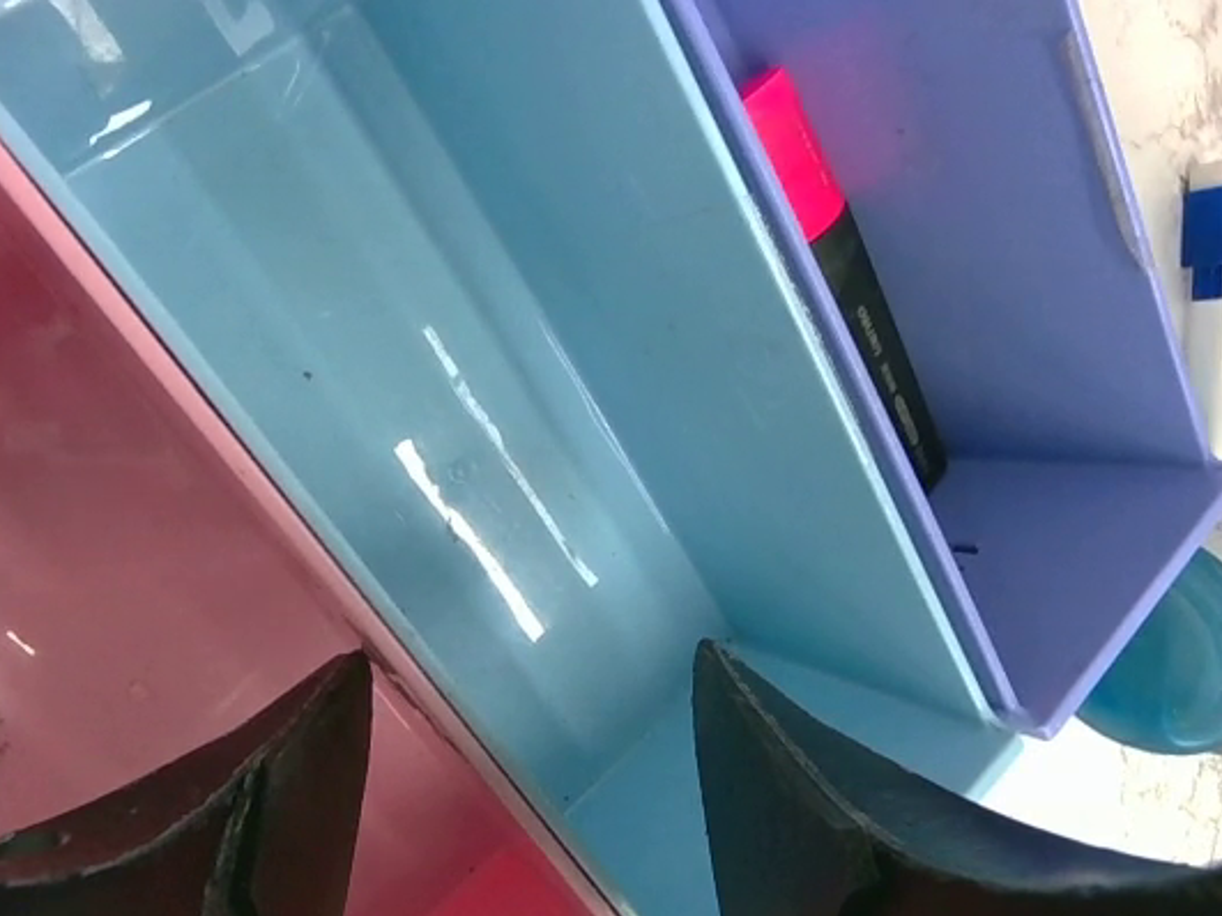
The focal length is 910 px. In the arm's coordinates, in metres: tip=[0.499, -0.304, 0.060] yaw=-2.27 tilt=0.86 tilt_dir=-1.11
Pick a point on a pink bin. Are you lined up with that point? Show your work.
Pink bin: pixel (54, 581)
Spot straight below the gripper: (446, 624)
Offset right in the image ≈ -0.072 m
Offset up in the image ≈ 0.014 m
Image right, in the arm's axes = (cos(yaw), sin(yaw)) = (cos(-2.27), sin(-2.27)) = (-0.644, -0.765)
Image up, in the arm's axes = (-sin(yaw), cos(yaw)) = (0.765, -0.644)
Move = offset right * image right + offset up * image up = -0.072 * (-0.644, -0.765) + 0.014 * (0.765, -0.644) = (0.057, 0.046) m
Goal = tip + move = (0.499, -0.304) + (0.057, 0.046) = (0.556, -0.258) m
Distance to move = sqrt(0.057^2 + 0.046^2) = 0.073 m
Lined up (within 0.02 m)? 0.073 >= 0.02, so no
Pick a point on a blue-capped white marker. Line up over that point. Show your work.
Blue-capped white marker: pixel (1220, 185)
Spot straight below the gripper: (446, 624)
Offset right in the image ≈ 0.261 m
Offset up in the image ≈ 0.119 m
Image right, in the arm's axes = (cos(yaw), sin(yaw)) = (cos(-2.27), sin(-2.27)) = (-0.644, -0.765)
Image up, in the arm's axes = (-sin(yaw), cos(yaw)) = (0.765, -0.644)
Move = offset right * image right + offset up * image up = 0.261 * (-0.644, -0.765) + 0.119 * (0.765, -0.644) = (-0.077, -0.276) m
Goal = tip + move = (0.499, -0.304) + (-0.077, -0.276) = (0.422, -0.580) m
Distance to move = sqrt((-0.077)^2 + (-0.276)^2) = 0.287 m
Lined up to begin with (within 0.02 m)? 0.287 >= 0.02, so no
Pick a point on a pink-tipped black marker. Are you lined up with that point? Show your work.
Pink-tipped black marker: pixel (827, 219)
Spot straight below the gripper: (446, 624)
Offset right in the image ≈ 0.094 m
Offset up in the image ≈ 0.089 m
Image right, in the arm's axes = (cos(yaw), sin(yaw)) = (cos(-2.27), sin(-2.27)) = (-0.644, -0.765)
Image up, in the arm's axes = (-sin(yaw), cos(yaw)) = (0.765, -0.644)
Move = offset right * image right + offset up * image up = 0.094 * (-0.644, -0.765) + 0.089 * (0.765, -0.644) = (0.008, -0.129) m
Goal = tip + move = (0.499, -0.304) + (0.008, -0.129) = (0.507, -0.433) m
Distance to move = sqrt(0.008^2 + (-0.129)^2) = 0.129 m
Lined up (within 0.02 m)? 0.129 >= 0.02, so no
